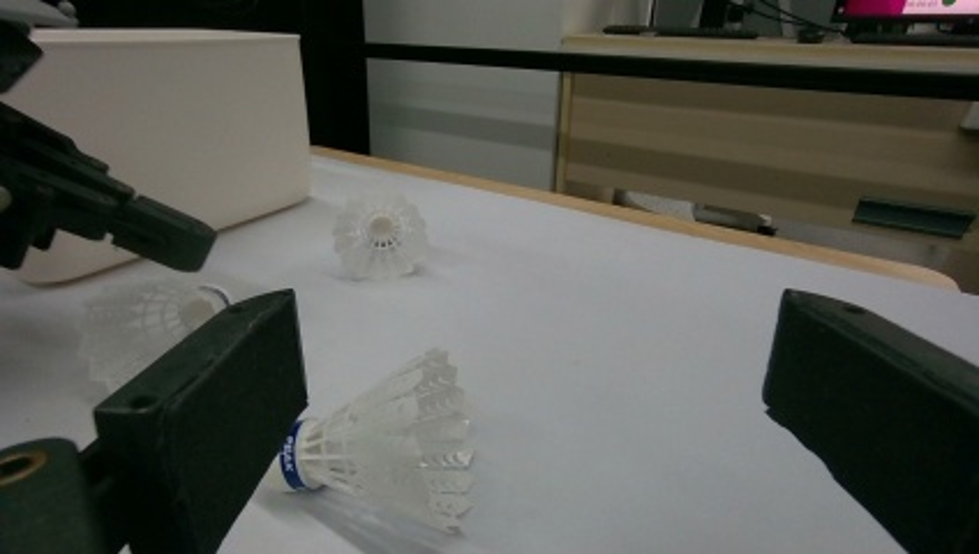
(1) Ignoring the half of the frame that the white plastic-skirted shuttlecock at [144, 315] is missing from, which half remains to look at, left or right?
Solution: left
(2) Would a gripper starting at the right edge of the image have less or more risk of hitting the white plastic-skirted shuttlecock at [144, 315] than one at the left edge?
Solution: less
